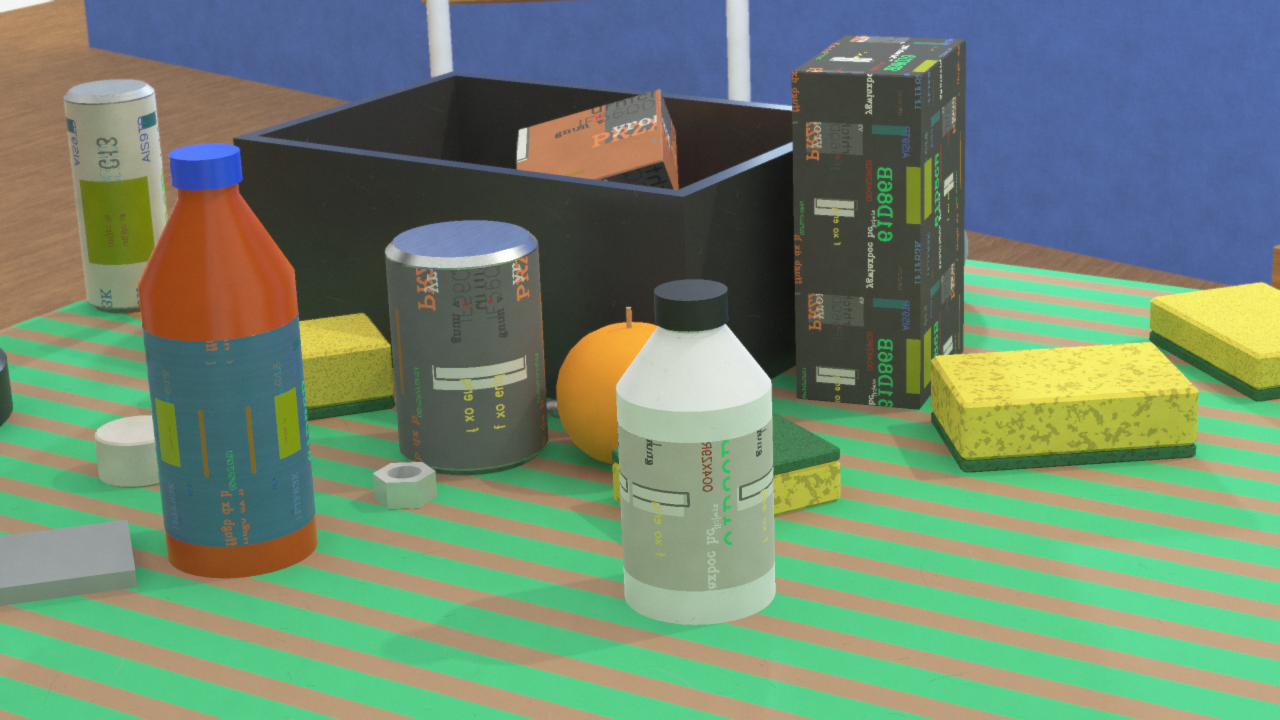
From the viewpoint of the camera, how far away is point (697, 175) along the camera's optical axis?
4.479ft

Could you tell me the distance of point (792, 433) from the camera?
3.571ft

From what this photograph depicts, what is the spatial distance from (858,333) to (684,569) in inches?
10.87

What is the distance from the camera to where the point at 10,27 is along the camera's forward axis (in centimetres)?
663.7

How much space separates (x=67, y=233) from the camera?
4.447 meters

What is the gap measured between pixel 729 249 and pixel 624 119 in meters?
0.153

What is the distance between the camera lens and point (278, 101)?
5.534m

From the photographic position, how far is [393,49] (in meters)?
5.333

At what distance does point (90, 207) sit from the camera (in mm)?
1379

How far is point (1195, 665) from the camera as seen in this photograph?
35.57 inches

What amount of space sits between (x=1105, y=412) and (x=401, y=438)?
340mm

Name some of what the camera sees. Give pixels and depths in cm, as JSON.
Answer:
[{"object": "bottle", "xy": [696, 466], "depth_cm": 93.3}]

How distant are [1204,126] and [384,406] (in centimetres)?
283.8

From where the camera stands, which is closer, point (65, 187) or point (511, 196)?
point (511, 196)

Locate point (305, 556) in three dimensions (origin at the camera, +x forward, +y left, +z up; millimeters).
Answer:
(1035, 149, -88)

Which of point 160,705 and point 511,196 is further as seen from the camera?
point 511,196

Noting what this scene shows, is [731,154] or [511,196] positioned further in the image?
[731,154]

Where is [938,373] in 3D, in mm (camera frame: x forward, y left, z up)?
(1144, -147, -7)
